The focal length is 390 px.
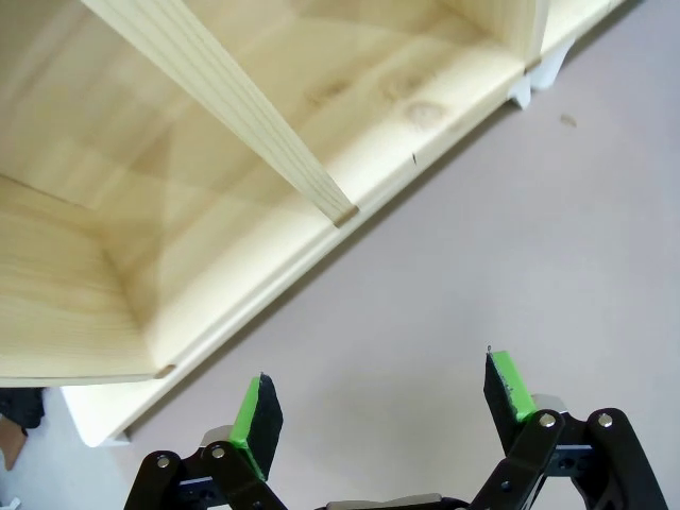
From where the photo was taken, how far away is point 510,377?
109 millimetres

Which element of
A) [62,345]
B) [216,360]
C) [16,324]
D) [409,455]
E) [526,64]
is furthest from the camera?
[216,360]

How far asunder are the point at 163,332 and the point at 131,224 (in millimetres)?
104

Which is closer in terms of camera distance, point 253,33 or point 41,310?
point 41,310

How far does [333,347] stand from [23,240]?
264mm

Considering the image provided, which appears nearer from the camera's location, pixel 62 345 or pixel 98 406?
pixel 62 345

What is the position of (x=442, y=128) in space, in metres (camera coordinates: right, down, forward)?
(0.069, -0.089, 0.243)

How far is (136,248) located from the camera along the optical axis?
0.306m

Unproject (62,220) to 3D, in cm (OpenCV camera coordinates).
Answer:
(-24.4, -3.5, 27.6)

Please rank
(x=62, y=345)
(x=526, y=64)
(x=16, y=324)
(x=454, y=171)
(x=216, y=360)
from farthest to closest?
1. (x=216, y=360)
2. (x=454, y=171)
3. (x=526, y=64)
4. (x=62, y=345)
5. (x=16, y=324)

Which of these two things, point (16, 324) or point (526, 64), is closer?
point (16, 324)

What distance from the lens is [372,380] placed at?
0.301 m

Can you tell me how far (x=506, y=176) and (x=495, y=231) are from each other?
48mm

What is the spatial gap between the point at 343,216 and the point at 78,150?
0.236 m

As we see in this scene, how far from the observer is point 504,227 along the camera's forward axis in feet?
0.950

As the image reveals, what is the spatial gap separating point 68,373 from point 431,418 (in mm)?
264

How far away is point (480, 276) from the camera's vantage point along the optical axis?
28.9cm

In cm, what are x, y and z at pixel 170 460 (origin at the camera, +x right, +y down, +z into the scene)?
(-4.6, 5.4, 8.7)

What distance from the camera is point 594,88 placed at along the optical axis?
0.280 m

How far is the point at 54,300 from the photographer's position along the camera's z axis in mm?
219

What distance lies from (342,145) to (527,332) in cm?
19.8

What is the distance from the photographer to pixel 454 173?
1.009ft

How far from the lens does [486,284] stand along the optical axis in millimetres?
287
